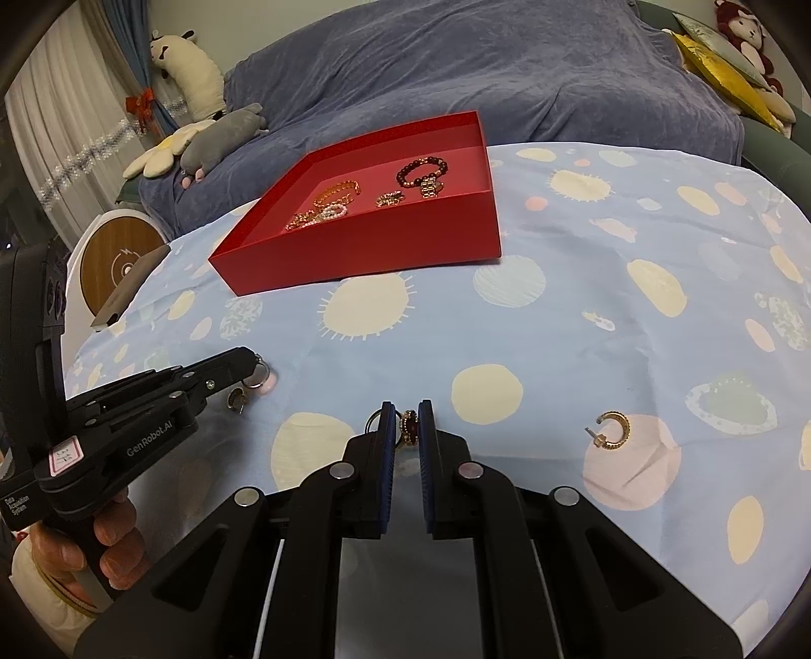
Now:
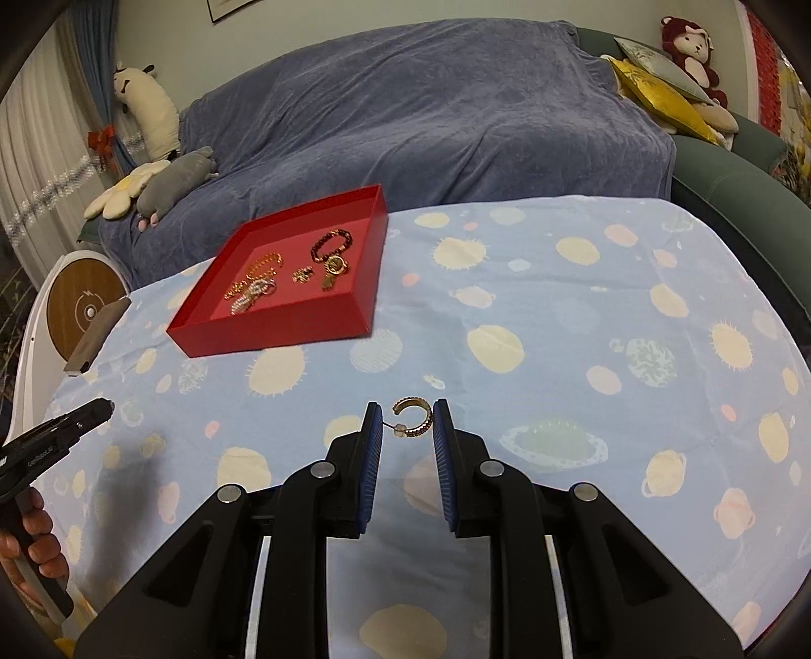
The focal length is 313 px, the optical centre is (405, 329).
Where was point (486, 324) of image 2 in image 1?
[640, 258]
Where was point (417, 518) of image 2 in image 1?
hidden
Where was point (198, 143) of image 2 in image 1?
[246, 101]
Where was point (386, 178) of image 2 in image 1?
hidden
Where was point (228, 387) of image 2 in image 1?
[292, 328]
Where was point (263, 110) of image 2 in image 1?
[315, 67]
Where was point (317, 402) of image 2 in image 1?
[433, 345]
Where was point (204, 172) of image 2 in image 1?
[252, 128]
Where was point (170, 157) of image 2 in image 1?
[215, 117]
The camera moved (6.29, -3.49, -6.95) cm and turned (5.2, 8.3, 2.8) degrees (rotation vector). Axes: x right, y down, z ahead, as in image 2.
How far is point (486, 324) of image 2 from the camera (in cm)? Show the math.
Same point in image 1: (640, 258)
Lens distortion: too large to triangulate
Depth ≈ 26.1 cm
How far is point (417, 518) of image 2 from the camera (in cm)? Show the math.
Same point in image 1: hidden, so can't triangulate
Depth ≈ 16.6 cm
